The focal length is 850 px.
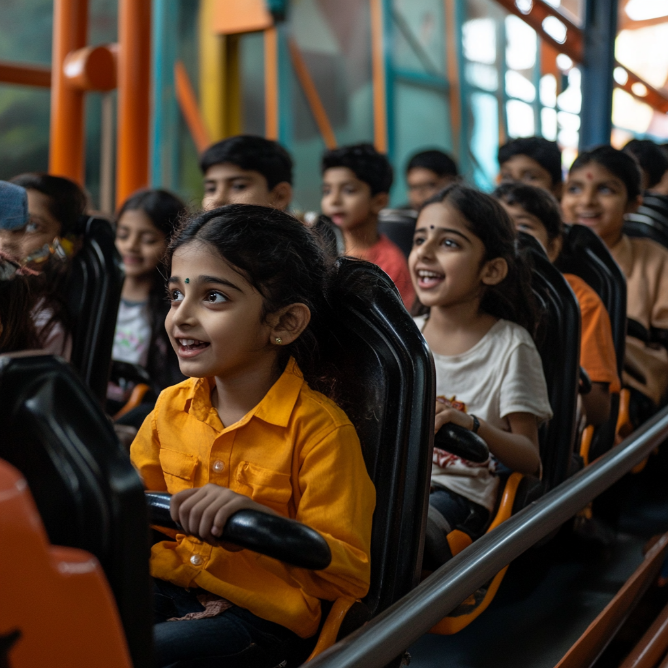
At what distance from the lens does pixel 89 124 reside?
5590 millimetres

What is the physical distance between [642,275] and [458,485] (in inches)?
44.8

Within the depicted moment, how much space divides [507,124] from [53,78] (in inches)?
219

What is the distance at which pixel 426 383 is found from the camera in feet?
3.07

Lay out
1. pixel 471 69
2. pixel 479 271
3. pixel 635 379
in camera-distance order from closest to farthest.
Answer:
pixel 479 271
pixel 635 379
pixel 471 69

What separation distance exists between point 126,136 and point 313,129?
137 inches

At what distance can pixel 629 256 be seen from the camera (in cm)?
229

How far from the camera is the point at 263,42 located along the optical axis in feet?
19.8

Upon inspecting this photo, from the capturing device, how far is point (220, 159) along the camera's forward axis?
7.24ft

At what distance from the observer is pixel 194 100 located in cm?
576

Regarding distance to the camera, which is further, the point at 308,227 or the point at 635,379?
the point at 635,379

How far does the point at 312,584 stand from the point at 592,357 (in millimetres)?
991

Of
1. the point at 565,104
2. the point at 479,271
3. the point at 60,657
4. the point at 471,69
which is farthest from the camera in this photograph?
the point at 565,104

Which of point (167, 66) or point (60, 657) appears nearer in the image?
point (60, 657)

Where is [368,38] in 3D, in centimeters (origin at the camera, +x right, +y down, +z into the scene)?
(27, -232, 666)

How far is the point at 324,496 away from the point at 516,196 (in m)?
1.11

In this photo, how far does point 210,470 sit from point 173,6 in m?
2.97

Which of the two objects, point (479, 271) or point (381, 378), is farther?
point (479, 271)

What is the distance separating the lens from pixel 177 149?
5.17m

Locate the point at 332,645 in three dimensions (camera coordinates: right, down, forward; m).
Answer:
(0.00, 0.28, 0.77)

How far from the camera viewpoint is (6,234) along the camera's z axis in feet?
4.13

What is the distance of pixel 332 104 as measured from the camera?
21.0 ft

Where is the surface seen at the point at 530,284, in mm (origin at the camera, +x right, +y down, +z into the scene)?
(334, -84, 1440)
